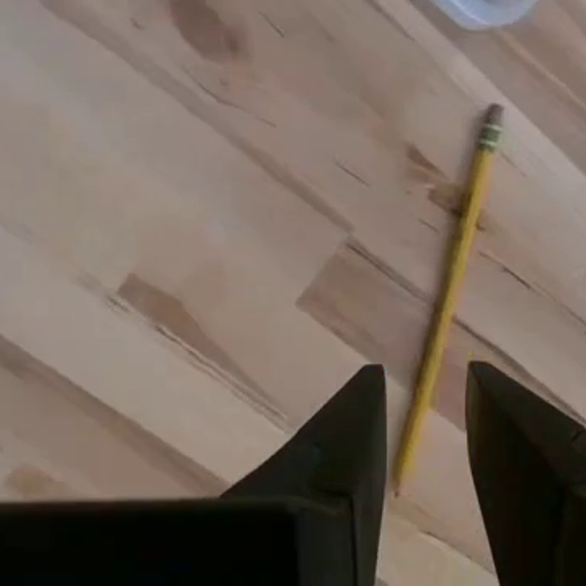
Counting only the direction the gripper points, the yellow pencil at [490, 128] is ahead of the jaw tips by 0.152 m.
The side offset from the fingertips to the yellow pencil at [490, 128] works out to 0.042 m to the right.
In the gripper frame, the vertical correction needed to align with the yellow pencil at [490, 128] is 0.042 m up.
